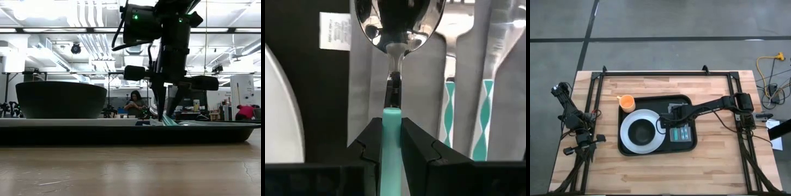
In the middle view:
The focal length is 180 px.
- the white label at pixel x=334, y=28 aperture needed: 0.9 inches
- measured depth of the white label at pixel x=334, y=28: 5.0 inches
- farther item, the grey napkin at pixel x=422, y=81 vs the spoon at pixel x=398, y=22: The grey napkin
